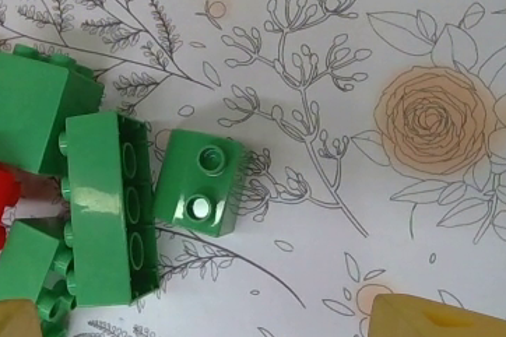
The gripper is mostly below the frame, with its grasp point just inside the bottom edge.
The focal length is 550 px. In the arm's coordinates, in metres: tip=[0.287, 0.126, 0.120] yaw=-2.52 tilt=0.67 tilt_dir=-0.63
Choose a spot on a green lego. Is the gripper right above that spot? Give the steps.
Green lego: at (112, 237)
Spot straight below the gripper: (273, 269)
Error right in the image ≈ -0.048 m
Error up in the image ≈ 0.012 m
Image right, in the arm's axes = (cos(yaw), sin(yaw)) = (cos(-2.52), sin(-2.52)) = (-0.813, -0.582)
Image up, in the arm's axes = (-sin(yaw), cos(yaw)) = (0.582, -0.813)
Move = error right × image right + error up × image up = -0.048 × (-0.813, -0.582) + 0.012 × (0.582, -0.813) = (0.046, 0.018) m
Target = tip + move = (0.287, 0.126) + (0.046, 0.018) = (0.333, 0.144) m
Distance to move = √(0.046² + 0.018²) = 0.049 m
Lined up (within 0.02 m)? 0.049 ≥ 0.02, so no
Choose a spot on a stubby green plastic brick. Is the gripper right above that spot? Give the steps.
Stubby green plastic brick: at (34, 90)
Spot straight below the gripper: (273, 269)
Error right in the image ≈ -0.078 m
Error up in the image ≈ 0.063 m
Image right, in the arm's axes = (cos(yaw), sin(yaw)) = (cos(-2.52), sin(-2.52)) = (-0.813, -0.582)
Image up, in the arm's axes = (-sin(yaw), cos(yaw)) = (0.582, -0.813)
Move = error right × image right + error up × image up = -0.078 × (-0.813, -0.582) + 0.063 × (0.582, -0.813) = (0.100, -0.006) m
Target = tip + move = (0.287, 0.126) + (0.100, -0.006) = (0.387, 0.120) m
Distance to move = √(0.100² + (-0.006)²) = 0.100 m
Lined up (within 0.02 m)? 0.100 ≥ 0.02, so no
